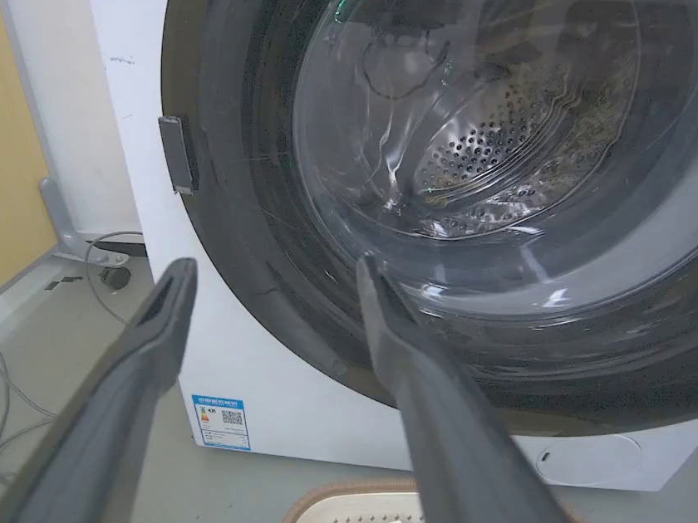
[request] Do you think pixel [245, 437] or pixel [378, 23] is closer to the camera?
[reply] pixel [378, 23]
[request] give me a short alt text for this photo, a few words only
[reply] gripper in front of a white washing machine
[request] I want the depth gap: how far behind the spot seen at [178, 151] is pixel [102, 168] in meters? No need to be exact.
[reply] 0.62
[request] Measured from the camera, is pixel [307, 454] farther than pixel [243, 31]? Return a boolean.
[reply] true
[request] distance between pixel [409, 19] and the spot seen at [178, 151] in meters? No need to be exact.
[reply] 0.20
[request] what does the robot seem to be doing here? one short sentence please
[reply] it seems to be working at a front-loading washing machine, maybe about to open its door.
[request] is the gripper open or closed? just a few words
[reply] open, with its fingers apart
